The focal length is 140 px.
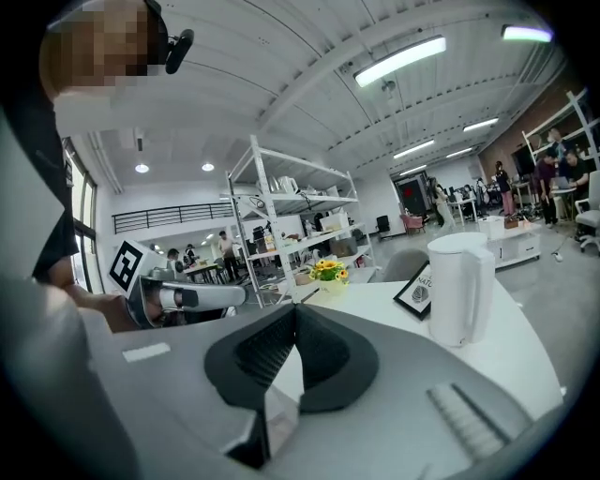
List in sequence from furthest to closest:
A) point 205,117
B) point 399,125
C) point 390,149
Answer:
point 390,149
point 399,125
point 205,117

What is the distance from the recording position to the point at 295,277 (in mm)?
1240

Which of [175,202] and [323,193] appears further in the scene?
[175,202]

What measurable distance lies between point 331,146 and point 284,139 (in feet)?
4.435

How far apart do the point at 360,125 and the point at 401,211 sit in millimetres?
3636

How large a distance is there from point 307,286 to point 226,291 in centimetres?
108.8

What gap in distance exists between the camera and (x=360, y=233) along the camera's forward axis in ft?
17.087

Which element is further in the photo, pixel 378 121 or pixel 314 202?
pixel 378 121

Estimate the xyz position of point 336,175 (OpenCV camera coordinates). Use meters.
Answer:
(0.596, -0.913, 2.061)

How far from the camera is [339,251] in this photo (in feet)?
6.383

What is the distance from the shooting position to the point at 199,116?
3.786ft

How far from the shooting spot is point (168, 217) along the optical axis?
167.50 inches

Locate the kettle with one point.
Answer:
[459,286]

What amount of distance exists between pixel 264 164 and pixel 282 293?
121.4 cm

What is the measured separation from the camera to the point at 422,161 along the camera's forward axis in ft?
12.610

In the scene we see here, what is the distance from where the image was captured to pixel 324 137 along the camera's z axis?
8.305 feet

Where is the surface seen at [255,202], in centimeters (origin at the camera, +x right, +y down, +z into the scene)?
(-37.4, -28.2, 121.5)

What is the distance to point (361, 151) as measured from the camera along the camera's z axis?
335.7 centimetres
